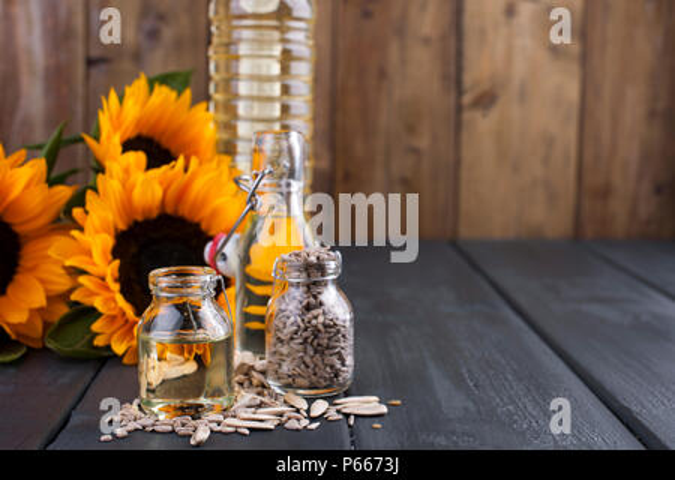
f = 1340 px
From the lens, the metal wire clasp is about 599mm away.
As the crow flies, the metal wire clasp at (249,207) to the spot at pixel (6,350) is 130mm.
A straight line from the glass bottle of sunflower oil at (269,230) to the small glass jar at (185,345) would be 93mm long.
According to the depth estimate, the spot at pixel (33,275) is 614mm from the camera.
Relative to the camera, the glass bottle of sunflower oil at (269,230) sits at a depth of 609mm.
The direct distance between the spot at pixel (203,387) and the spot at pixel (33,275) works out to 126mm.
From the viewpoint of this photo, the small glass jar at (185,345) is 535mm away.
